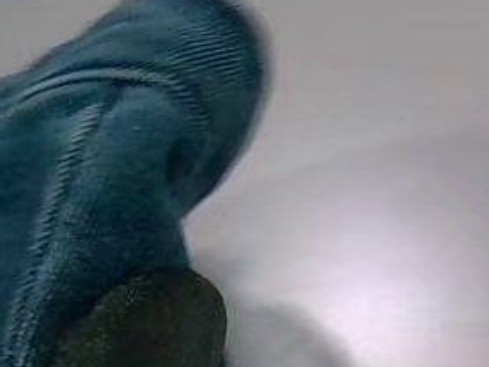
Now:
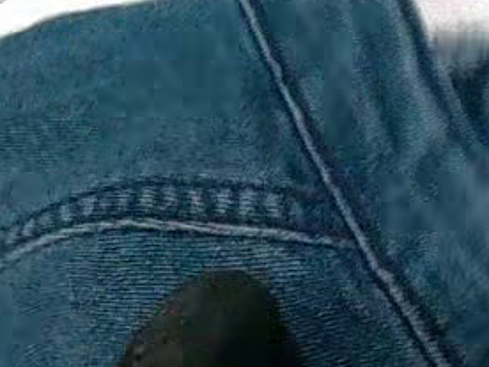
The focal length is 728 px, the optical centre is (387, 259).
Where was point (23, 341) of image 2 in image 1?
out of view
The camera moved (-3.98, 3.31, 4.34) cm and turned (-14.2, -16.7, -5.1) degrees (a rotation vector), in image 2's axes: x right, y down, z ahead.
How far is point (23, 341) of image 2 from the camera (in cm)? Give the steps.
In image 1: out of view, so can't triangulate
Depth by eye: about 11.9 cm
